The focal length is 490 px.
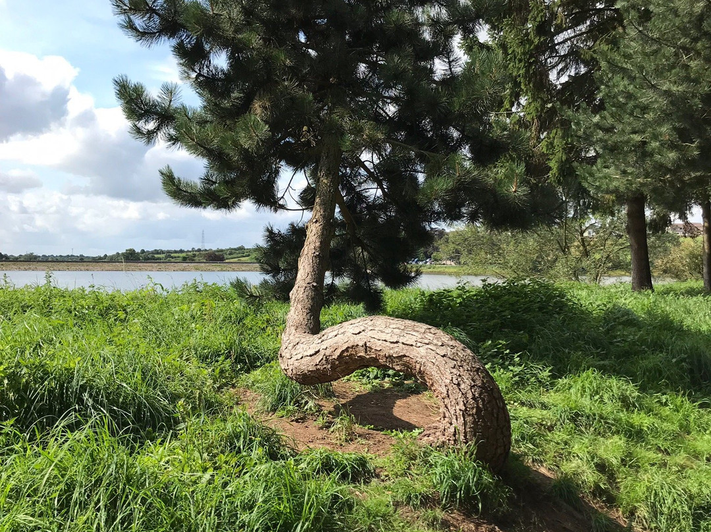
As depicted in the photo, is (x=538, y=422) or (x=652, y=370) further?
(x=652, y=370)

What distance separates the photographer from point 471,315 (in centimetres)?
627

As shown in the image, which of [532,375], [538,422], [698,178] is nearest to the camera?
[538,422]

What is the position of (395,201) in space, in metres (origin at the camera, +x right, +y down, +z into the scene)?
(0.52, -0.84, 6.46)

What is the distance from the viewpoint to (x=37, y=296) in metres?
6.86

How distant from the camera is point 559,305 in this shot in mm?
6969

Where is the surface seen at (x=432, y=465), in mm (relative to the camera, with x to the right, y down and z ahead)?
(480, 1241, 3064)

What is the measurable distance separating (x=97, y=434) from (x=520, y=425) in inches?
119

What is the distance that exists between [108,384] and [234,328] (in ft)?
7.44

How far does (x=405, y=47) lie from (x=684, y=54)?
5610 mm

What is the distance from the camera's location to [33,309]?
620 cm

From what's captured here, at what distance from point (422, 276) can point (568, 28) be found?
24.3 feet

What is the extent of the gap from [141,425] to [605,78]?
975cm

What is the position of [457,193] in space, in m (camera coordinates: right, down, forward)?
(1.05, -0.75, 5.08)

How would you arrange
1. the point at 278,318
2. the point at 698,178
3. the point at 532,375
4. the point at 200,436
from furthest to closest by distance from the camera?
the point at 698,178
the point at 278,318
the point at 532,375
the point at 200,436

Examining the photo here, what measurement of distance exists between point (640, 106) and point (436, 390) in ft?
26.0

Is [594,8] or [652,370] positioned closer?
[652,370]

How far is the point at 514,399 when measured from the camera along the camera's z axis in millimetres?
4605

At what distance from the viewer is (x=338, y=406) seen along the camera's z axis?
410cm

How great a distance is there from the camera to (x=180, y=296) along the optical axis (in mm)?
7465

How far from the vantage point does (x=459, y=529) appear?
2.70 meters

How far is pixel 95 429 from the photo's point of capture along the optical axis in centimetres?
276
